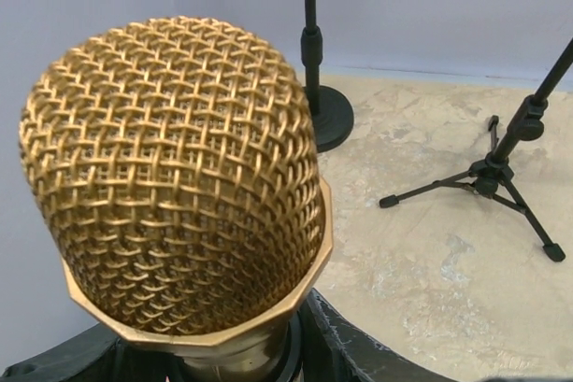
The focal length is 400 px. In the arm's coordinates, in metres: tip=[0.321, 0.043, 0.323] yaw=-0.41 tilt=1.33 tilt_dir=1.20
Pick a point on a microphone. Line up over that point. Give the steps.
Microphone: at (179, 189)
Where the gripper would land: (237, 293)
Offset right in the picture ≈ 0.009 m, after correcting for the viewing angle (in raw pixels, the point is left of the landing spot)
Offset up in the picture ≈ -0.013 m, after correcting for the viewing angle (in raw pixels, the point is above the landing spot)
Picture right, in the arm's axes = (cos(yaw), sin(yaw)) = (cos(-0.41), sin(-0.41)) = (0.917, -0.399)
Picture up, in the arm's axes = (-sin(yaw), cos(yaw)) = (0.399, 0.917)
Move = offset right · picture right + offset up · picture up = 0.009 · (0.917, -0.399) + (-0.013) · (0.399, 0.917) = (0.003, -0.016) m
Target = tip + move = (0.321, 0.043) + (0.003, -0.016) = (0.324, 0.027) m
Distance to move = √(0.003² + (-0.016)²) = 0.016 m
Lined up before moving (within 0.02 m)? 0.016 < 0.02, so yes
